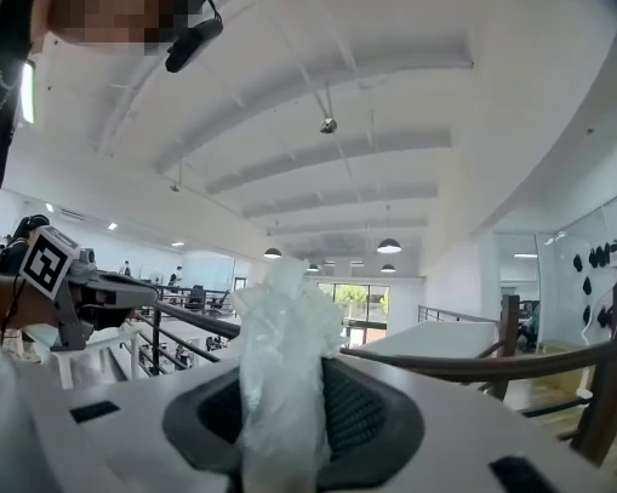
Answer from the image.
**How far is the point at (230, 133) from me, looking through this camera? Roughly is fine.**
About 2.5 m.

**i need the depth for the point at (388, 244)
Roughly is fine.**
About 3.4 m.

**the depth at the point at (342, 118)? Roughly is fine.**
About 2.2 m.

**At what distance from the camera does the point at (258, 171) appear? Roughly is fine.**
About 3.4 m.

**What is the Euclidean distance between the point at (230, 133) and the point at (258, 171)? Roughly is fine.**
About 1.0 m.

